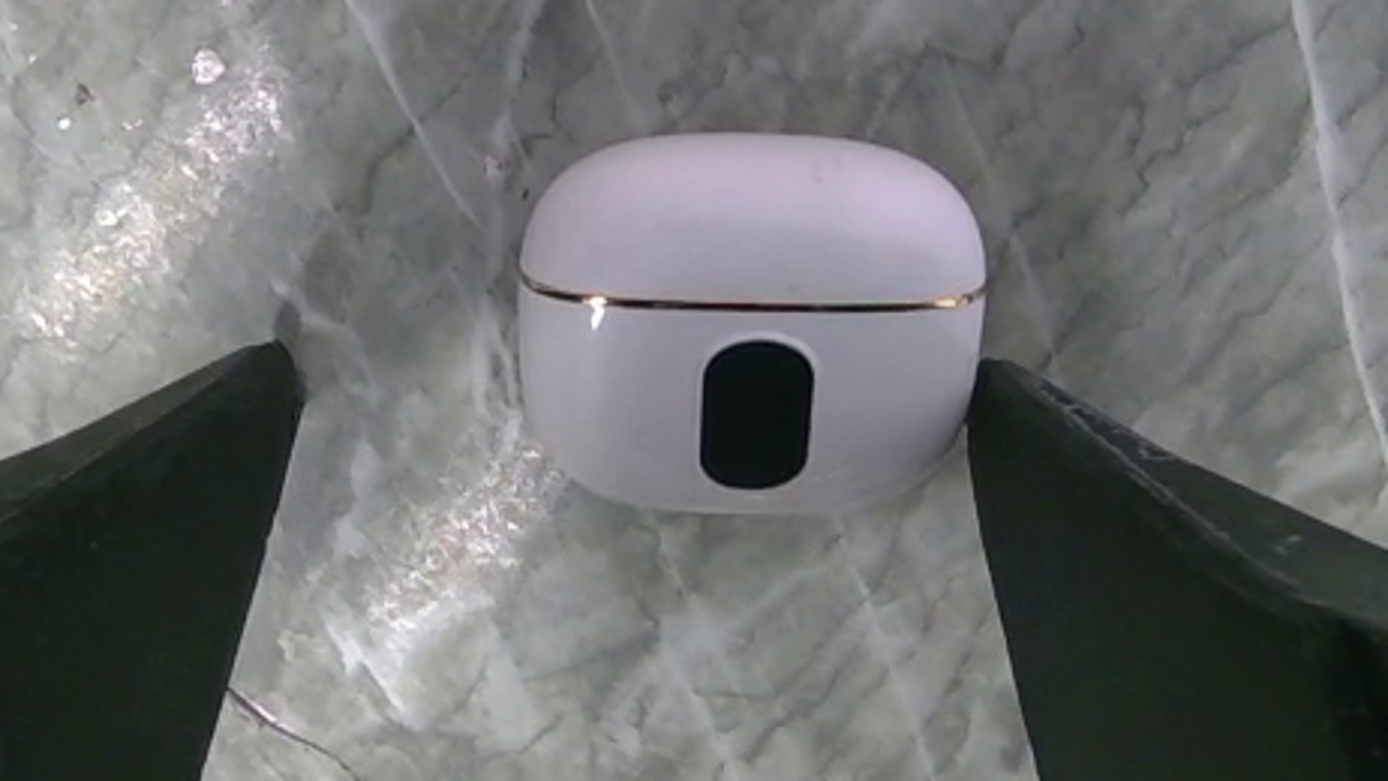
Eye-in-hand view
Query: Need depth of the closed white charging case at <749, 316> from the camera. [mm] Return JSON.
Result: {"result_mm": 126}
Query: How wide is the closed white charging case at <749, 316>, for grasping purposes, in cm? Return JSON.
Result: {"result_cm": 5.2}
